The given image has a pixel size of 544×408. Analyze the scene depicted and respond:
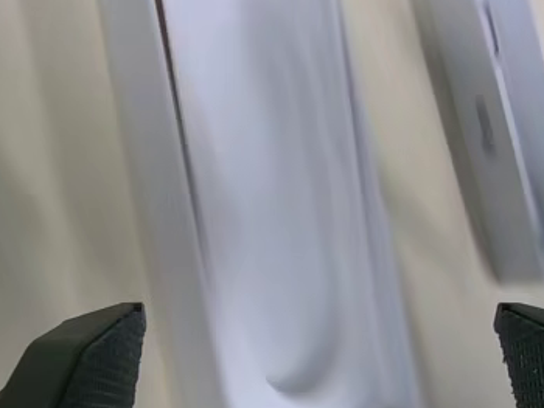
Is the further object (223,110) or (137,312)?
(223,110)

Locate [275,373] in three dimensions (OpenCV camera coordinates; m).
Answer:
(0.001, 0.050, 0.176)

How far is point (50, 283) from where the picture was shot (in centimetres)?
13.2

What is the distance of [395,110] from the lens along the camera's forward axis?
0.862 feet

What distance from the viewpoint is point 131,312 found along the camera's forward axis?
0.099 meters

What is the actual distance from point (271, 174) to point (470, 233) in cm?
15.1

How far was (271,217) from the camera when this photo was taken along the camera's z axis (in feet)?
0.618

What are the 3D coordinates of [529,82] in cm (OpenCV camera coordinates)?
(14.9, -7.0, 36.4)

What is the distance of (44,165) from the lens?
13.7 centimetres

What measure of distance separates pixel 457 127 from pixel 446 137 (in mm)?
15

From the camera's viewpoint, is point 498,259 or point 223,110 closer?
point 223,110

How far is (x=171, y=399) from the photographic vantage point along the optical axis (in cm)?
14.7

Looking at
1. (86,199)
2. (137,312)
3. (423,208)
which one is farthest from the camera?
(423,208)

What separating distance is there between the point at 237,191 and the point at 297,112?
4.3 cm

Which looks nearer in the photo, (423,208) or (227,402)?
(227,402)

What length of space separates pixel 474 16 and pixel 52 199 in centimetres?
24.0

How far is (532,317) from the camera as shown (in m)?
0.092

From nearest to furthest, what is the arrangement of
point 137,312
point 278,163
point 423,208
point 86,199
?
point 137,312
point 86,199
point 278,163
point 423,208

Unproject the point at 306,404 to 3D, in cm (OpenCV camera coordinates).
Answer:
(1.1, 6.2, 18.4)

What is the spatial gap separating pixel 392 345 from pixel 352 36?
119 mm

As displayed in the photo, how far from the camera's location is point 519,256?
1.024 ft

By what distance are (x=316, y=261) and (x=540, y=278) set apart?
0.544 feet

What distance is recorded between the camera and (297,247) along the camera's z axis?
19.6 cm
